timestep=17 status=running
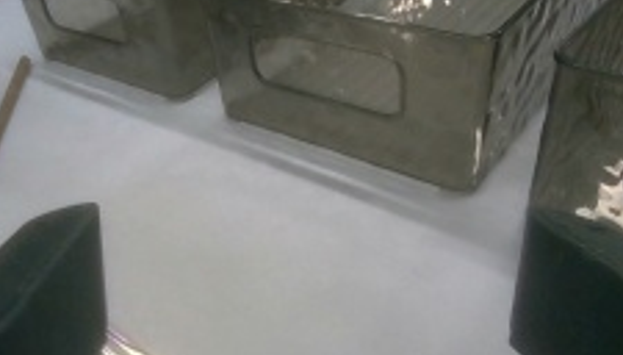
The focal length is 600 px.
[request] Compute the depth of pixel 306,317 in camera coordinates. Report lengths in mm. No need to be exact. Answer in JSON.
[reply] {"answer_mm": 229}
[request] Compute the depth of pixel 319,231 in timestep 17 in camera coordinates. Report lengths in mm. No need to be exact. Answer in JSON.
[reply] {"answer_mm": 265}
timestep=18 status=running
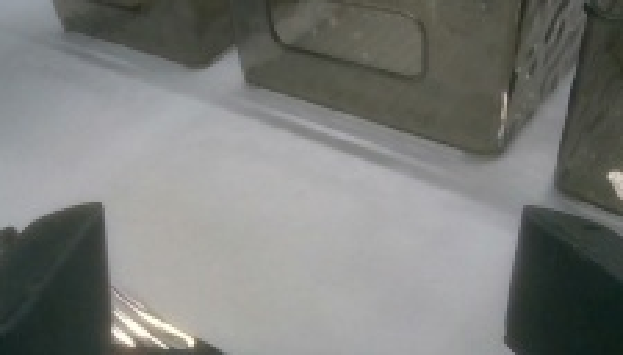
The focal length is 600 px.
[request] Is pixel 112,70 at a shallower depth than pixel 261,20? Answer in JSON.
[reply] {"answer": false}
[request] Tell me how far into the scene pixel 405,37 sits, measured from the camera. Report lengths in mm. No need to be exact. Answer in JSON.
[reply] {"answer_mm": 268}
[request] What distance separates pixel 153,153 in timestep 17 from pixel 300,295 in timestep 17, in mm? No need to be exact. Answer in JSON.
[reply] {"answer_mm": 132}
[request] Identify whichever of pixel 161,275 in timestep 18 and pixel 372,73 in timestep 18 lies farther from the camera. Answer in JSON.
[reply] {"answer": "pixel 372,73 in timestep 18"}
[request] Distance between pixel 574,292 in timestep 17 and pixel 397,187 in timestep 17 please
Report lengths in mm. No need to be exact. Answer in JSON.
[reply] {"answer_mm": 207}
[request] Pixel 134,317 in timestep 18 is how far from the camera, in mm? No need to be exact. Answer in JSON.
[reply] {"answer_mm": 221}
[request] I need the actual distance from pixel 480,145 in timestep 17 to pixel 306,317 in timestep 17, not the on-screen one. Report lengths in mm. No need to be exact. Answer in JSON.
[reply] {"answer_mm": 104}
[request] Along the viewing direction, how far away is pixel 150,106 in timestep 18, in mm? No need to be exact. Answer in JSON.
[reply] {"answer_mm": 334}
